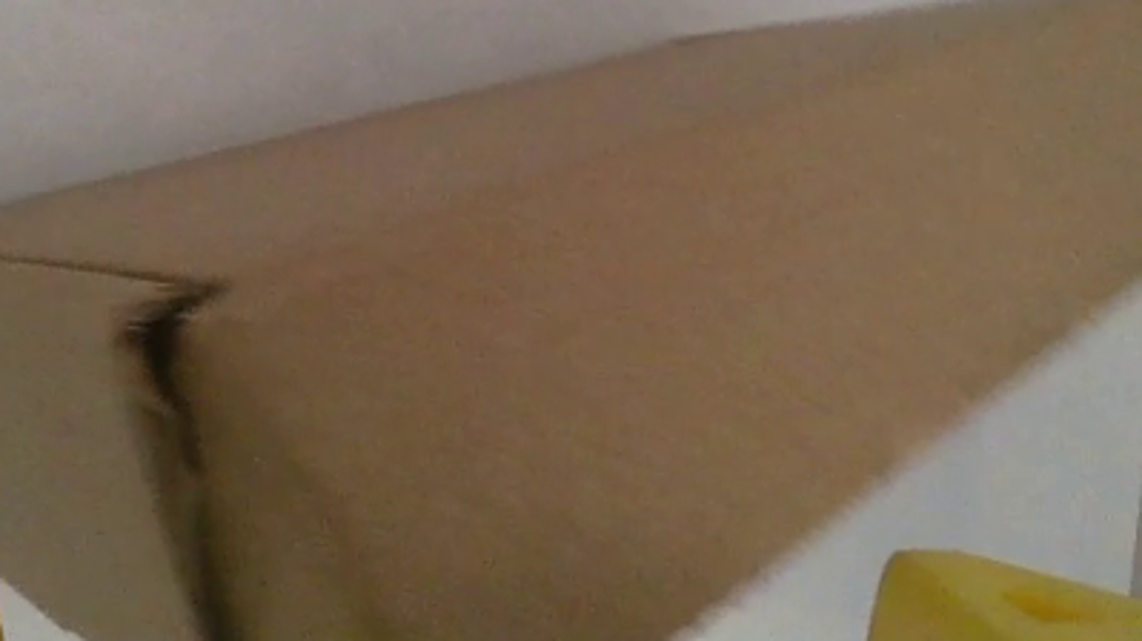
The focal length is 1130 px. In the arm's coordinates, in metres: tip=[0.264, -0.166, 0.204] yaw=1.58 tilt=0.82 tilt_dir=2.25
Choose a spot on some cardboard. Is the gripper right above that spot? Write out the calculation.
Cardboard: at (379, 422)
Where the gripper would land: (402, 595)
Error right in the picture ≈ 0.003 m
Error up in the picture ≈ 0.014 m
Picture right, in the arm's axes = (cos(yaw), sin(yaw)) = (cos(1.58), sin(1.58)) = (-0.009, 1.000)
Picture up, in the arm's axes = (-sin(yaw), cos(yaw)) = (-1.000, -0.009)
Move = error right × picture right + error up × picture up = 0.003 × (-0.009, 1.000) + 0.014 × (-1.000, -0.009) = (-0.014, 0.003) m
Target = tip + move = (0.264, -0.166) + (-0.014, 0.003) = (0.250, -0.163) m
Length of the move = √((-0.014)² + 0.003²) = 0.014 m
Lined up (within 0.02 m)? 0.014 < 0.02, so yes
